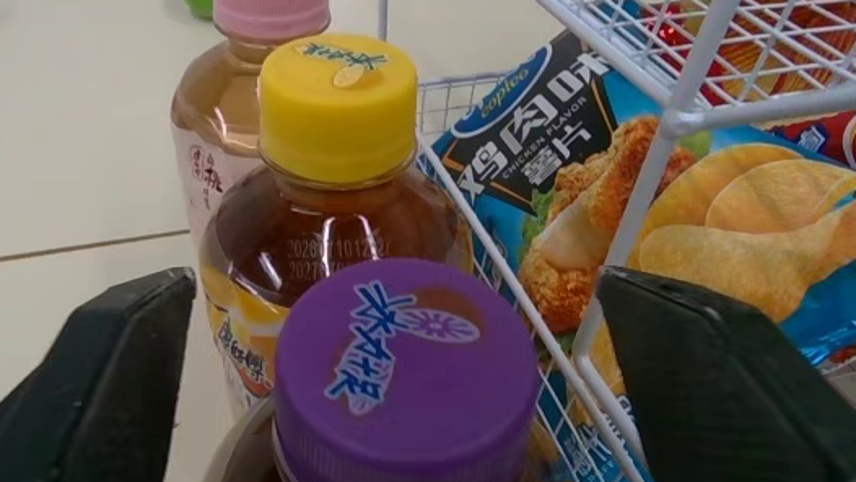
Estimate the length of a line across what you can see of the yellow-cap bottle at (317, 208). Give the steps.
Actual span ≈ 5.1 cm
Edge pixels: (200, 248), (421, 174)
Span in the image = √((421 - 200)² + (248 - 174)²) = 233 px
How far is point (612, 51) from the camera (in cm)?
13.2
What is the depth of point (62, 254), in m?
0.295
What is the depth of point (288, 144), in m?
0.116
